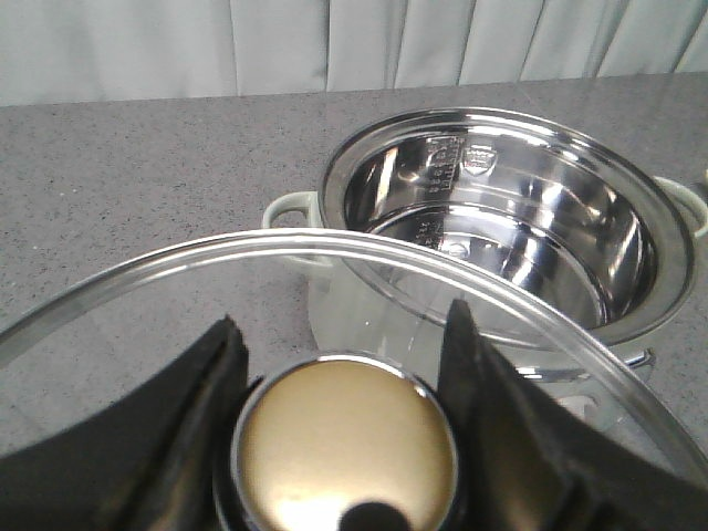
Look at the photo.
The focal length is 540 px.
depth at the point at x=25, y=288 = 0.444 m
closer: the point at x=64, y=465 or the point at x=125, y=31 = the point at x=64, y=465
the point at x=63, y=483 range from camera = 0.063 m
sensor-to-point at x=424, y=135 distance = 0.428 m
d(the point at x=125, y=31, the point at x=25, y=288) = 0.323 m
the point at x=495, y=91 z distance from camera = 0.760 m
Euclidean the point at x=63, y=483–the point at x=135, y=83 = 0.678 m
